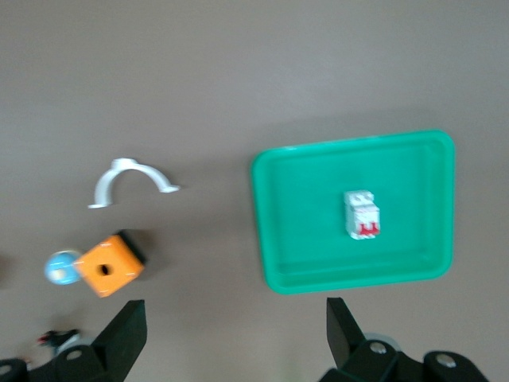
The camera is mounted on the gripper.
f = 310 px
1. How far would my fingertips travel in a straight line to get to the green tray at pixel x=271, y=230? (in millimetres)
383 millimeters.
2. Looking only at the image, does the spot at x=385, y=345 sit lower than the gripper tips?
Yes.
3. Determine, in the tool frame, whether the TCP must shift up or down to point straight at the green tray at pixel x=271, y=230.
Down.
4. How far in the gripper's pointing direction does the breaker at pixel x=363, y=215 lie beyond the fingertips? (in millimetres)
316 millimeters.
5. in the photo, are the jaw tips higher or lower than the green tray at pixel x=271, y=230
Lower.
